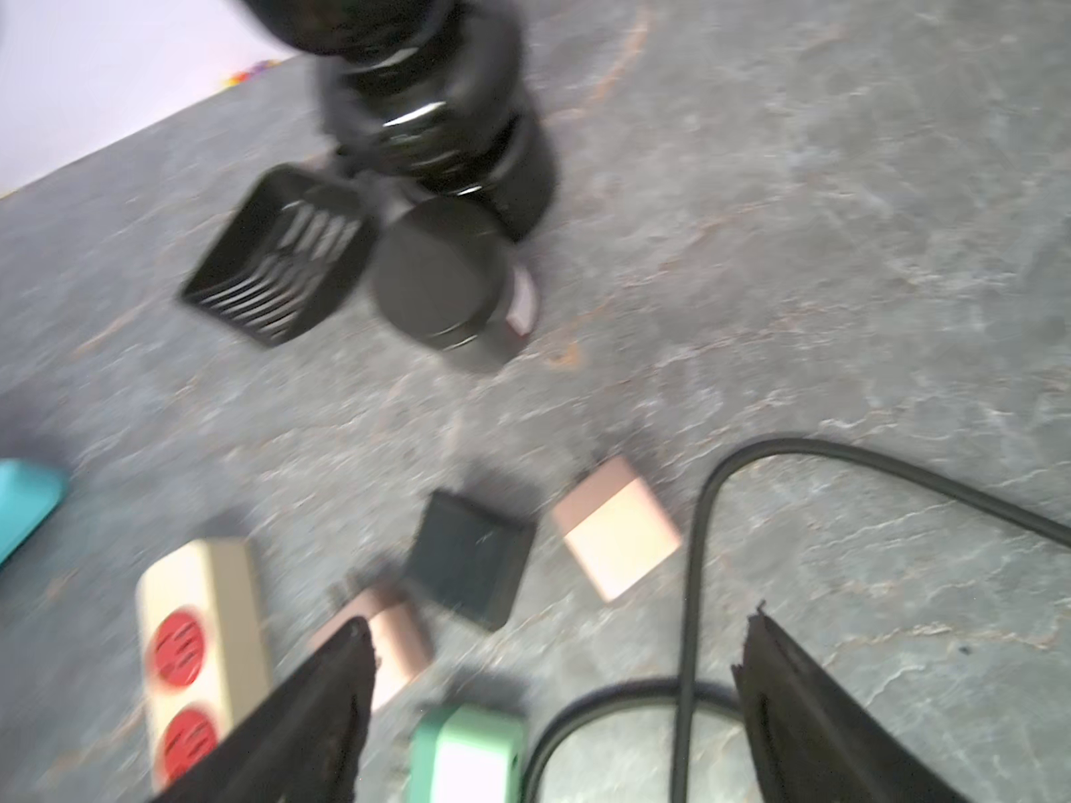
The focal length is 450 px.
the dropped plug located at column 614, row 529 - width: 4.4 centimetres
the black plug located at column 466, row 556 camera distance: 21.3 centimetres
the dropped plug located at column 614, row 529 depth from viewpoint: 20.1 centimetres
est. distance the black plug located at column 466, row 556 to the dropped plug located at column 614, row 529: 7.1 centimetres
